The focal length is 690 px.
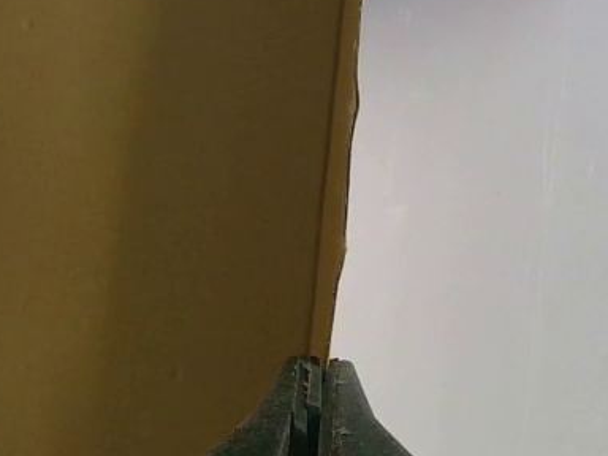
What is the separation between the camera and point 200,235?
196 millimetres

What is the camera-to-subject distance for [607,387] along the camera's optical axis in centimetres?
47.6

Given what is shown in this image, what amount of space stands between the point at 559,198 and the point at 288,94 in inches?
14.46

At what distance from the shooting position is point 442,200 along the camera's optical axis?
0.549 m

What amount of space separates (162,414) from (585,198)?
40.7cm

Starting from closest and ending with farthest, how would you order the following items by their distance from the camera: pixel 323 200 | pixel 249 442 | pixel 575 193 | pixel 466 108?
1. pixel 249 442
2. pixel 323 200
3. pixel 575 193
4. pixel 466 108

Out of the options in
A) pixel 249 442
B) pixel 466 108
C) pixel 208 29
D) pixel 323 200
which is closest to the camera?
pixel 249 442

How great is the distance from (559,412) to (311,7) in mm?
394

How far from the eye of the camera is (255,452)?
89 mm

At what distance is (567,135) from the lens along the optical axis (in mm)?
515

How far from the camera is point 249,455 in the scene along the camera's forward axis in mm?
88

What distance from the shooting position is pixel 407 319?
54.8cm

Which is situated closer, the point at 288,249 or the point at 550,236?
the point at 288,249

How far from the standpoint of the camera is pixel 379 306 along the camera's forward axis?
559 millimetres

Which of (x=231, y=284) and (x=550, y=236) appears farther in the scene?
(x=550, y=236)

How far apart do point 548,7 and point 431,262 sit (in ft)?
0.713

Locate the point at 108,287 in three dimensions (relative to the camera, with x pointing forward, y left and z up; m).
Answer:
(0.195, 0.054, -0.017)

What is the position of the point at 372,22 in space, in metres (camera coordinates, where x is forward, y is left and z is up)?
(0.597, -0.059, 0.173)

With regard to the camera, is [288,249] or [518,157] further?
[518,157]

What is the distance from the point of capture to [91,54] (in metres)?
0.210

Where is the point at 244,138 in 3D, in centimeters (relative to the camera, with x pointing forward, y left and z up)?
(20.1, 1.7, 2.5)

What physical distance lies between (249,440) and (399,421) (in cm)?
47.0

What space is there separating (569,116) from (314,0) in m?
0.371
